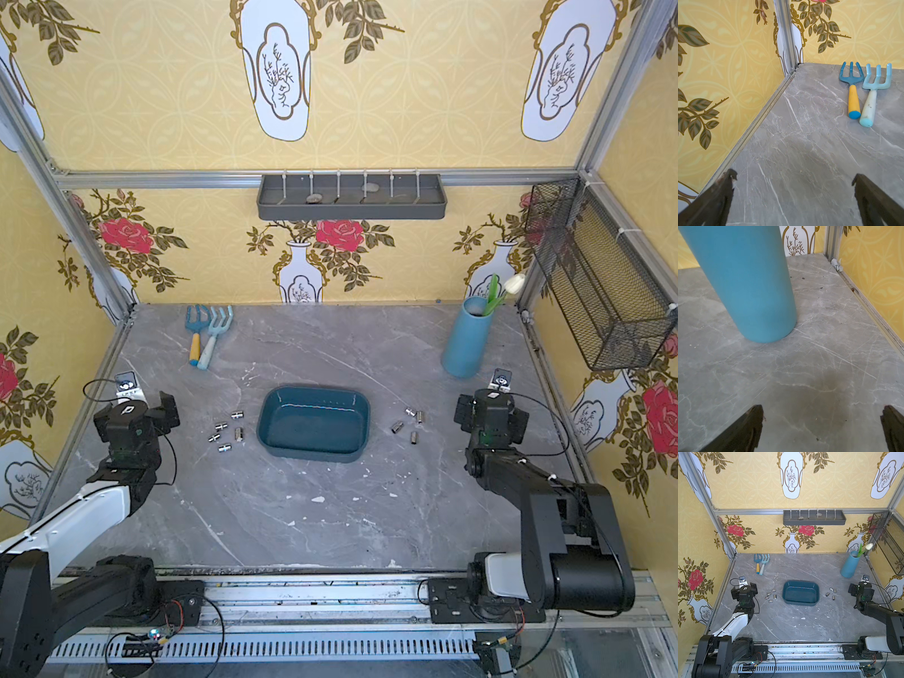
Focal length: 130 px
Give me the range from the camera to the blue vase located at x=745, y=284. Give it in millimetres. Digits only. Answer: 153
Give me the range from the camera to point x=824, y=301. Give it in millimetres. Digits only. Answer: 276
Give me the range from the camera to point x=685, y=249. Give it in millimetres. Digits only. Answer: 377
